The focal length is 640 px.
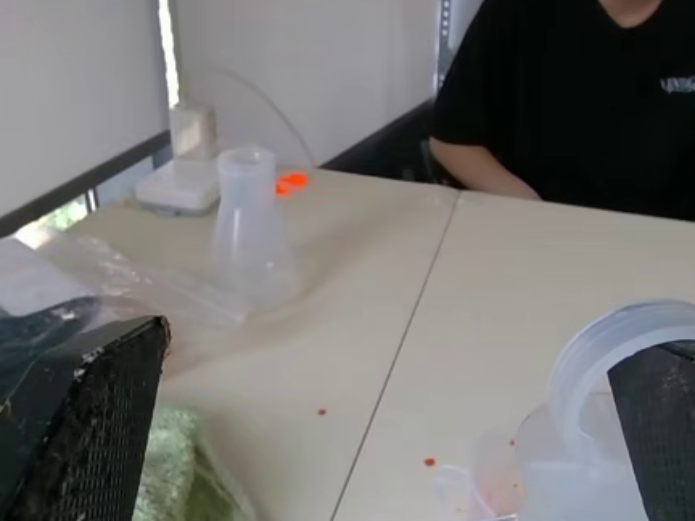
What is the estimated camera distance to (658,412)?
0.088 meters

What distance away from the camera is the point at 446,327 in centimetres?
54.1

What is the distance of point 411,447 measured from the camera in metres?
0.418

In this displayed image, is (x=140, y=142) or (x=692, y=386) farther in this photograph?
(x=140, y=142)

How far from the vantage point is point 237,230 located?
0.524 m

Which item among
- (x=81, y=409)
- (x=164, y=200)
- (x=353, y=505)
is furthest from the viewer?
(x=164, y=200)

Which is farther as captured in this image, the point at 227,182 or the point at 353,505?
the point at 227,182

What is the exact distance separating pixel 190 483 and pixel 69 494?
0.286 m

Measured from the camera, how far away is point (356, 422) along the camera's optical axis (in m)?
0.434

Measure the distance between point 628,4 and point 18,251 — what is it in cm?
88.8

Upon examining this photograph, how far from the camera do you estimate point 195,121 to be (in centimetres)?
76.0

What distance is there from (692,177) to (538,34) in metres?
0.347

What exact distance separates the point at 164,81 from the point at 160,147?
0.377 feet

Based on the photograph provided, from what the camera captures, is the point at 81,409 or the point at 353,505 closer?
the point at 81,409

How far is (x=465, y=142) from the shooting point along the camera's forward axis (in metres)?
1.091

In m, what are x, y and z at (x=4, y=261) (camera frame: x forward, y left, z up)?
(0.469, 0.260, -0.001)

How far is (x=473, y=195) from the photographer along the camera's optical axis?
0.799m

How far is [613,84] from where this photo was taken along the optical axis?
986 millimetres

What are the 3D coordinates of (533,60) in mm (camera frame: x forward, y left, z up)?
(1015, -289, 312)

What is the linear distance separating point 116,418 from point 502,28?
1.058 meters

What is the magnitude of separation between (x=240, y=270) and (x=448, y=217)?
0.297m

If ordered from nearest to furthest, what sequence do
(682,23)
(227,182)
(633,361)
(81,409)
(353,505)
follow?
1. (81,409)
2. (633,361)
3. (353,505)
4. (227,182)
5. (682,23)

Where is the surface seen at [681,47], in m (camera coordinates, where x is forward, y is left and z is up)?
(0.951, -0.486, 0.311)
